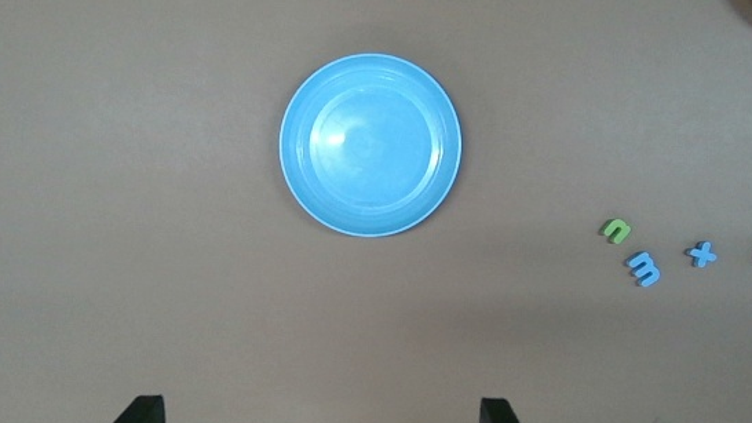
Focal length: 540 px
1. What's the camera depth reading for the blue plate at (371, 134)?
603 millimeters.
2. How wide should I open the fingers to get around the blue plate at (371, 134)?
198 millimeters.
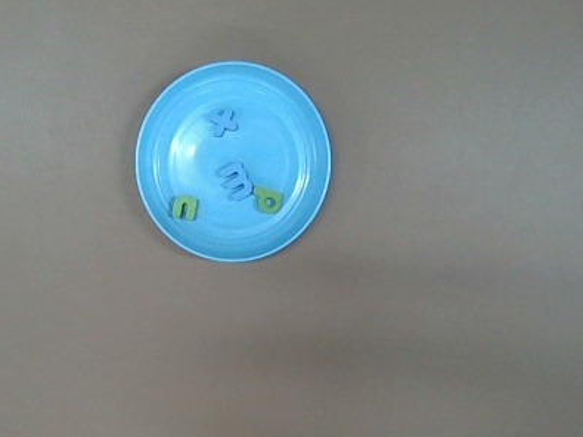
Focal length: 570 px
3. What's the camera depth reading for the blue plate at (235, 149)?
598 millimeters.
